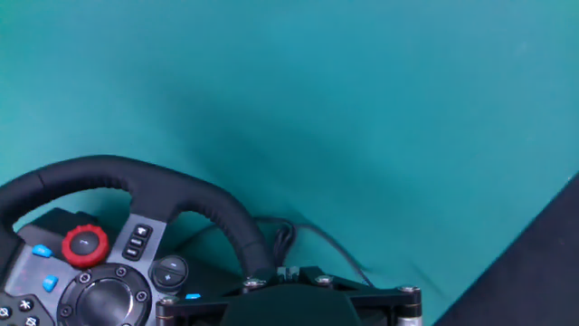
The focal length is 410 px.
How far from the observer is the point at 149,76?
1.519 feet

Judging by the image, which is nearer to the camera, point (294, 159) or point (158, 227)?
point (158, 227)

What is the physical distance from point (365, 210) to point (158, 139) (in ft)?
0.825

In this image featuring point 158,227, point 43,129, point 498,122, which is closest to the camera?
point 158,227

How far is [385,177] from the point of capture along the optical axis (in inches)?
18.01

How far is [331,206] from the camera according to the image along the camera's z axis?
46.8 centimetres

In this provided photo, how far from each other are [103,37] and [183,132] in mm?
137

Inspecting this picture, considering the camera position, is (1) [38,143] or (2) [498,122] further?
(1) [38,143]

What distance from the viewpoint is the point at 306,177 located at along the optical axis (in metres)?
0.466

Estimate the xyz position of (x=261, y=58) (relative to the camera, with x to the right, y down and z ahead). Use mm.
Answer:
(-35, -121, 449)

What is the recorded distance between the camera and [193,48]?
17.86 inches

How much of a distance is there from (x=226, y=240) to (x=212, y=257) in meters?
0.028

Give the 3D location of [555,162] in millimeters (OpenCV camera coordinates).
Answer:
(280, -7, 438)

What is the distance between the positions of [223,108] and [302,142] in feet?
0.318

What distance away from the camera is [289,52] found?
0.445m

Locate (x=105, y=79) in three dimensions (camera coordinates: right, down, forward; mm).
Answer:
(-214, -102, 468)

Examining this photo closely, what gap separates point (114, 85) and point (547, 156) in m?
0.484

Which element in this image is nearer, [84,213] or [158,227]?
[158,227]

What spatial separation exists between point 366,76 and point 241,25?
147 mm

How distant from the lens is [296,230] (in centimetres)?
47.3

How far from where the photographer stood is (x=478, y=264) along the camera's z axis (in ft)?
1.519

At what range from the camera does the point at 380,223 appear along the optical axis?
0.466 meters

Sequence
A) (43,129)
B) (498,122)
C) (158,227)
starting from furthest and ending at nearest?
(43,129) > (498,122) > (158,227)
